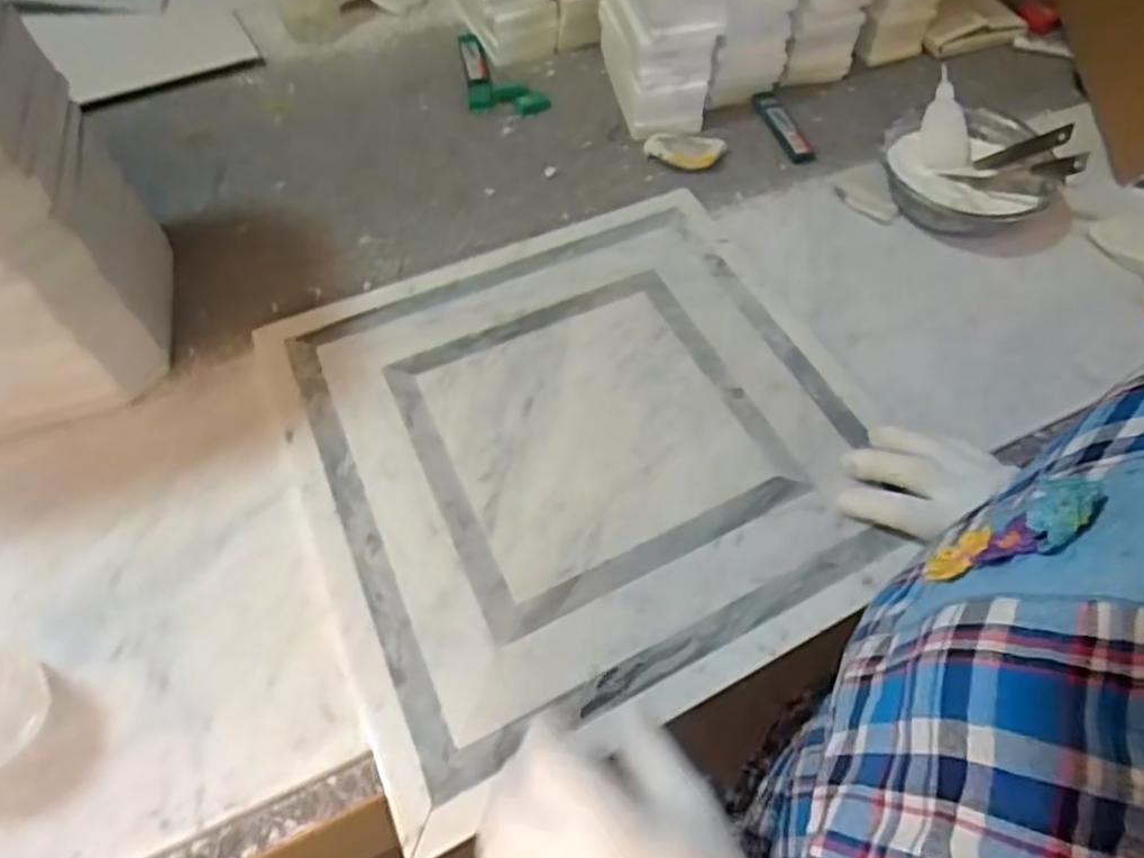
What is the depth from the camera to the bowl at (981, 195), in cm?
69.3
